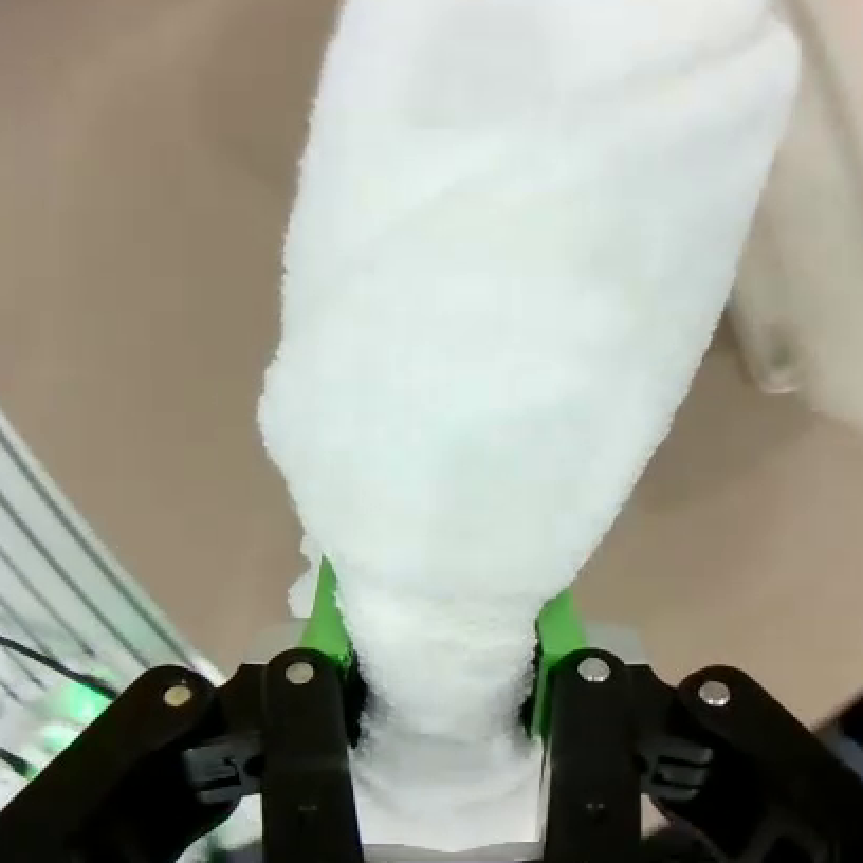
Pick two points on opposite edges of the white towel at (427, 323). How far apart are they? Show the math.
Actual span ≈ 6.6 cm
Opposite edges: (282, 288), (687, 387)
Span in pixels = √((687 - 282)² + (387 - 288)²) = 417 px
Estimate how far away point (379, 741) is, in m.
0.123
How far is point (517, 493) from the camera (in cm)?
11.0
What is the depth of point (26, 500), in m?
0.460
